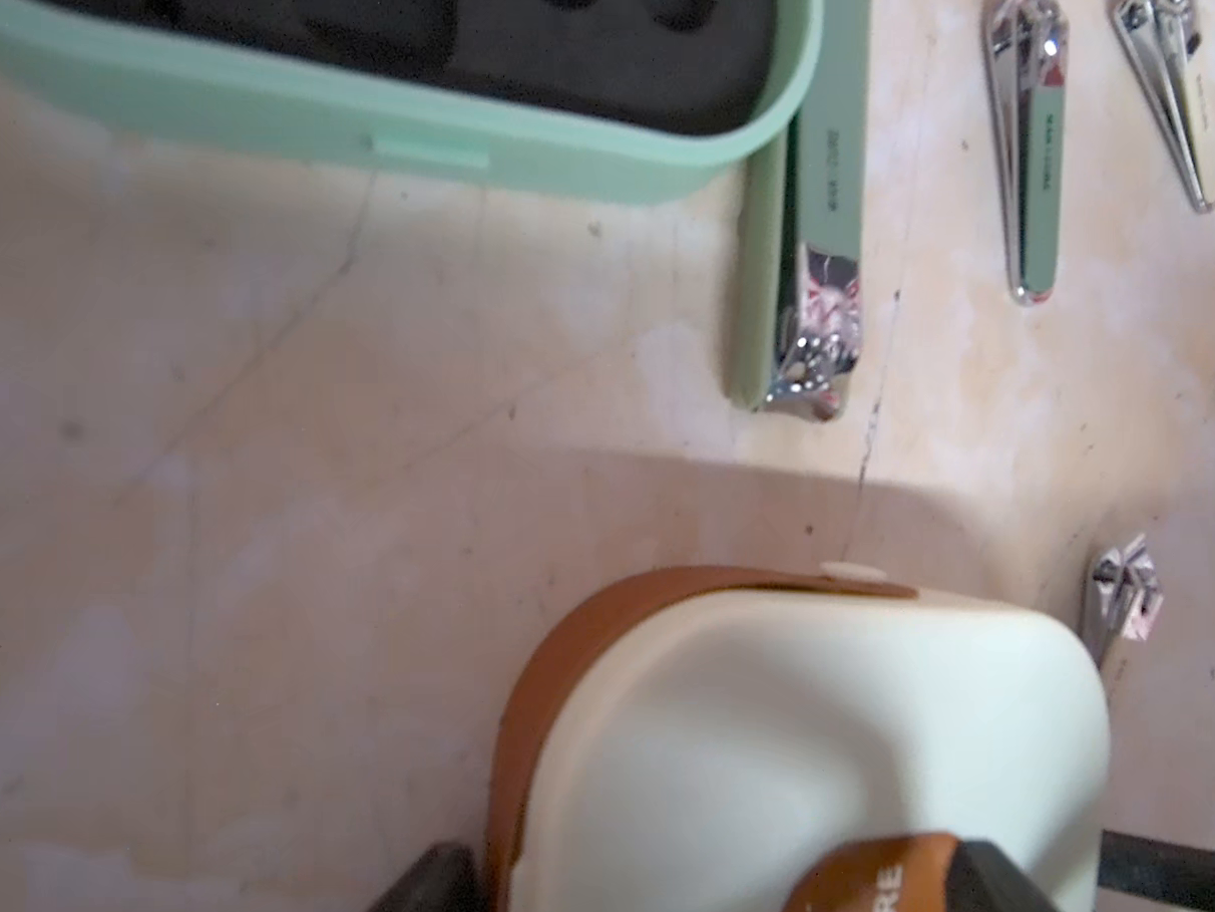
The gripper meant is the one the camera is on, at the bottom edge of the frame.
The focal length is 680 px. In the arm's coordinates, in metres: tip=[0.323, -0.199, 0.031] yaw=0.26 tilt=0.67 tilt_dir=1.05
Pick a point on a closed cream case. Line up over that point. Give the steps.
Closed cream case: at (779, 736)
Where the gripper would land: (703, 878)
Offset right in the picture ≈ 0.006 m
Offset up in the picture ≈ 0.021 m
Picture right, in the arm's axes = (cos(yaw), sin(yaw)) = (cos(0.26), sin(0.26)) = (0.966, 0.257)
Picture up, in the arm's axes = (-sin(yaw), cos(yaw)) = (-0.257, 0.966)
Move = offset right * picture right + offset up * picture up = 0.006 * (0.966, 0.257) + 0.021 * (-0.257, 0.966) = (0.000, 0.022) m
New position = tip + move = (0.323, -0.199) + (0.000, 0.022) = (0.323, -0.177) m
Distance to move = sqrt(0.000^2 + 0.022^2) = 0.022 m
Already lined up (within 0.02 m)? 0.022 >= 0.02, so no
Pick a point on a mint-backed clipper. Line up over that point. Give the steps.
Mint-backed clipper: at (819, 246)
Where the gripper would land: (703, 878)
Offset right in the picture ≈ 0.022 m
Offset up in the picture ≈ 0.087 m
Picture right, in the arm's axes = (cos(yaw), sin(yaw)) = (cos(0.26), sin(0.26)) = (0.966, 0.257)
Picture up, in the arm's axes = (-sin(yaw), cos(yaw)) = (-0.257, 0.966)
Move = offset right * picture right + offset up * picture up = 0.022 * (0.966, 0.257) + 0.087 * (-0.257, 0.966) = (-0.001, 0.090) m
New position = tip + move = (0.323, -0.199) + (-0.001, 0.090) = (0.322, -0.109) m
Distance to move = sqrt((-0.001)^2 + 0.090^2) = 0.090 m
Already lined up (within 0.02 m)? 0.090 >= 0.02, so no
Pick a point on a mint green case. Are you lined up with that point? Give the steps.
Mint green case: at (258, 101)
Where the gripper would land: (703, 878)
Offset right in the picture ≈ -0.053 m
Offset up in the picture ≈ 0.090 m
Picture right, in the arm's axes = (cos(yaw), sin(yaw)) = (cos(0.26), sin(0.26)) = (0.966, 0.257)
Picture up, in the arm's axes = (-sin(yaw), cos(yaw)) = (-0.257, 0.966)
Move = offset right * picture right + offset up * picture up = -0.053 * (0.966, 0.257) + 0.090 * (-0.257, 0.966) = (-0.074, 0.073) m
New position = tip + move = (0.323, -0.199) + (-0.074, 0.073) = (0.249, -0.126) m
Distance to move = sqrt((-0.074)^2 + 0.073^2) = 0.104 m
Lined up (within 0.02 m)? 0.104 >= 0.02, so no
